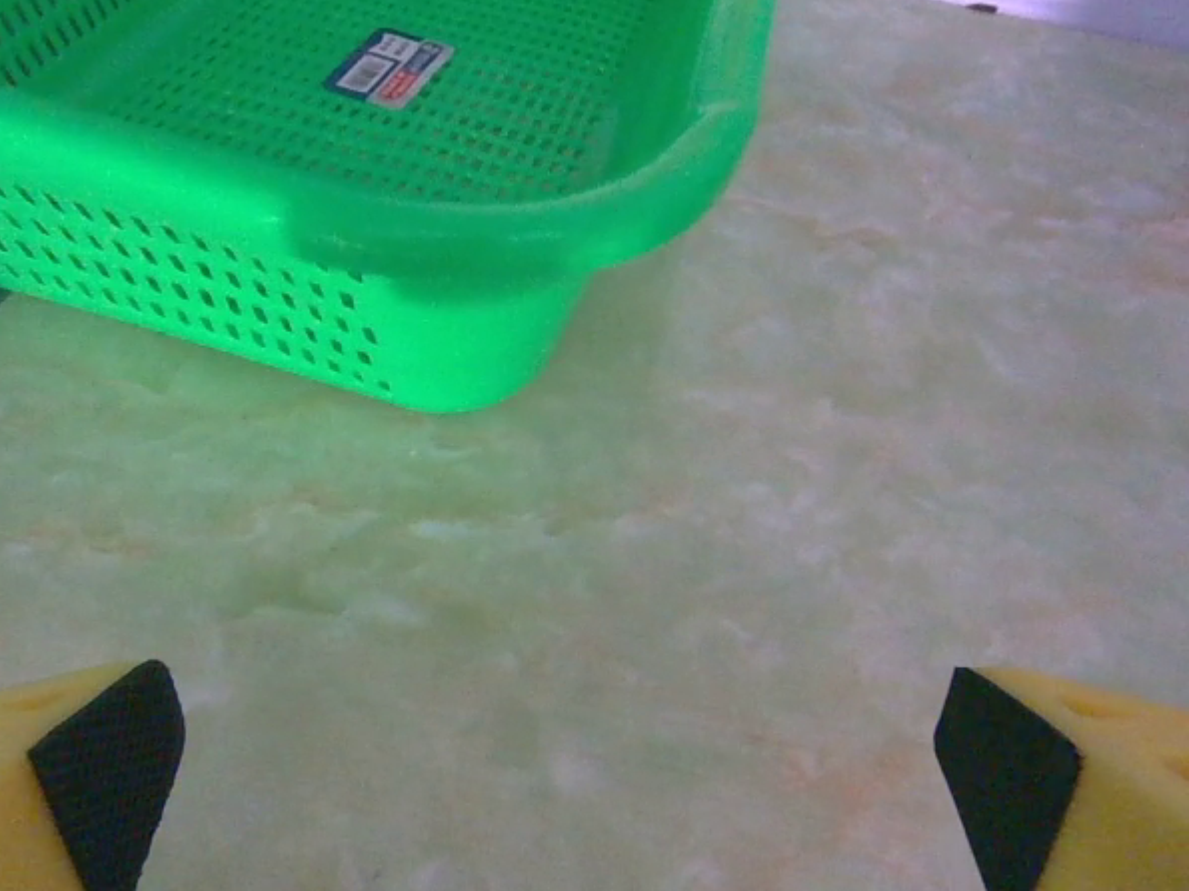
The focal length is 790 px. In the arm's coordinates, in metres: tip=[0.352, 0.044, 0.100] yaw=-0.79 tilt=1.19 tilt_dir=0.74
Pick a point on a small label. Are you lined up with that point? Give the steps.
Small label: pixel (388, 64)
Spot straight below the gripper: (511, 817)
Error right in the image ≈ -0.065 m
Error up in the image ≈ 0.268 m
Image right, in the arm's axes = (cos(yaw), sin(yaw)) = (cos(-0.79), sin(-0.79)) = (0.704, -0.710)
Image up, in the arm's axes = (-sin(yaw), cos(yaw)) = (0.710, 0.704)
Move = error right * image right + error up * image up = -0.065 * (0.704, -0.710) + 0.268 * (0.710, 0.704) = (0.145, 0.235) m
New position = tip + move = (0.352, 0.044) + (0.145, 0.235) = (0.497, 0.279) m
Length of the move = sqrt(0.145^2 + 0.235^2) = 0.276 m
Lined up (within 0.02 m)? 0.276 >= 0.02, so no
